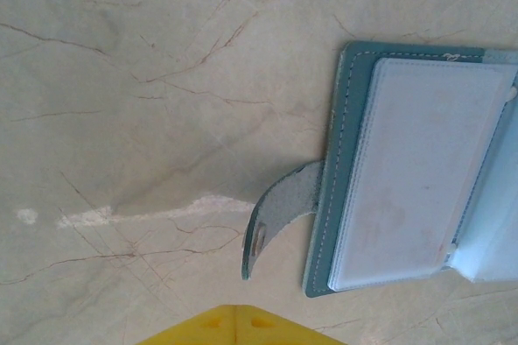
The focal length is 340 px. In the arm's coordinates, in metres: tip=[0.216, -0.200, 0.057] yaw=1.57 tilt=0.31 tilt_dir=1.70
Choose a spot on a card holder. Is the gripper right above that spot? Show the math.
Card holder: at (413, 166)
Spot straight below the gripper: (200, 245)
Error right in the picture ≈ 0.081 m
Error up in the picture ≈ 0.026 m
Picture right, in the arm's axes = (cos(yaw), sin(yaw)) = (cos(1.57), sin(1.57)) = (0.001, 1.000)
Picture up, in the arm's axes = (-sin(yaw), cos(yaw)) = (-1.000, 0.001)
Move = error right · picture right + error up · picture up = 0.081 · (0.001, 1.000) + 0.026 · (-1.000, 0.001) = (-0.026, 0.081) m
Target = tip + move = (0.216, -0.200) + (-0.026, 0.081) = (0.190, -0.119) m
Length of the move = √((-0.026)² + 0.081²) = 0.085 m
Lined up (within 0.02 m)? 0.085 ≥ 0.02, so no
